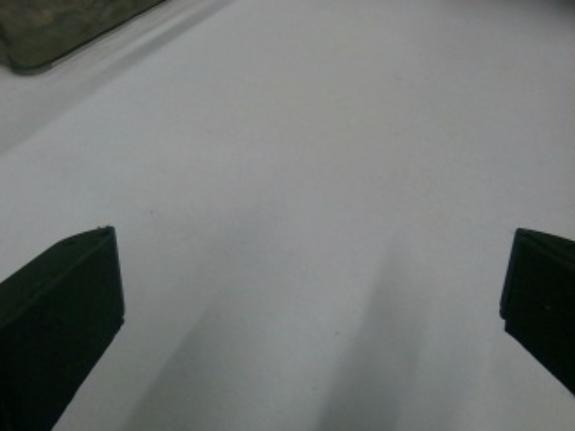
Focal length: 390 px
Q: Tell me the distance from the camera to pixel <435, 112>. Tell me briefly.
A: Around 219 millimetres.
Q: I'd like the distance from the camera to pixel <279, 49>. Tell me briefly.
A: 235 millimetres or so.
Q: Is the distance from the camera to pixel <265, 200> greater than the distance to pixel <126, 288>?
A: Yes.
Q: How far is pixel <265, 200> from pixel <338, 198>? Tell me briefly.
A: Estimated: 32 millimetres.
